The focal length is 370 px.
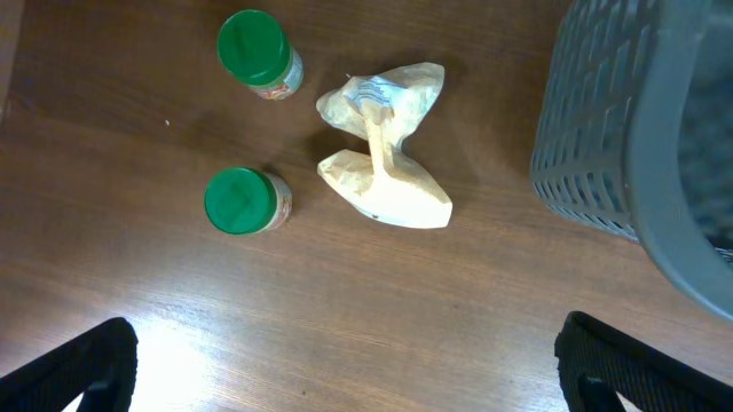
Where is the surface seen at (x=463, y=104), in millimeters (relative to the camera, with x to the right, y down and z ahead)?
(107, -115, 419)

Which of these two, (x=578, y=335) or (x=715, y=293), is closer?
(x=578, y=335)

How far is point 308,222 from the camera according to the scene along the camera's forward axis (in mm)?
434

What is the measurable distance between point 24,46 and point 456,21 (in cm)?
53.7

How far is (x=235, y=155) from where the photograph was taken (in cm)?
44.2

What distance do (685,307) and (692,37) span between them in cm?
38.5

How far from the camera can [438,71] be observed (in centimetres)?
39.2

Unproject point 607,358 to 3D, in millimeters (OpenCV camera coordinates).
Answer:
(50, 32, 77)

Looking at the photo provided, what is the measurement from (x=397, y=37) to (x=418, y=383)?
1.305 ft

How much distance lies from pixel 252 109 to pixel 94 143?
20.8 centimetres

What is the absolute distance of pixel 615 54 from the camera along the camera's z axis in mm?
210

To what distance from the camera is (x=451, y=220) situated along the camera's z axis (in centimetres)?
41.9

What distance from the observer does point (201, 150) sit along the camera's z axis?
44.6 centimetres

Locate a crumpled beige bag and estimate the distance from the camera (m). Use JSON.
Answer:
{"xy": [384, 149], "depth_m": 0.358}

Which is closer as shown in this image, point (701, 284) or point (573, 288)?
point (701, 284)

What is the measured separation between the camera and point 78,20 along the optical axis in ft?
1.513

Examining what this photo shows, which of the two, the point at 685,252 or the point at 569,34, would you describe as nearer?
the point at 685,252

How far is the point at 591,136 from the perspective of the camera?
8.96 inches
